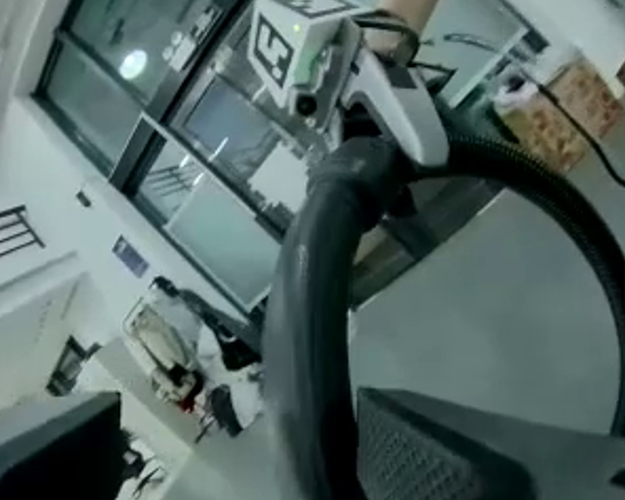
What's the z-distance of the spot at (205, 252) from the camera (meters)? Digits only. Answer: 3.221
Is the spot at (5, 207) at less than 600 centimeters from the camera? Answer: yes
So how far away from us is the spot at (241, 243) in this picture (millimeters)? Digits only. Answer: 3093
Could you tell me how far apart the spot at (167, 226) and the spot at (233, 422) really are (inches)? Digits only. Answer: 82.7
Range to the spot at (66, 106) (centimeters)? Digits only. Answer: 299.0
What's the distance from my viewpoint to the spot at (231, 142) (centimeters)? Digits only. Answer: 271.5
